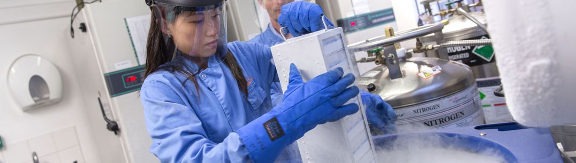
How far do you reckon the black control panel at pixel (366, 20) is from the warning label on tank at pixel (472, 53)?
Approx. 1.17 metres

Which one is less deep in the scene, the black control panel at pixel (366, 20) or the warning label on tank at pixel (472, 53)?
The warning label on tank

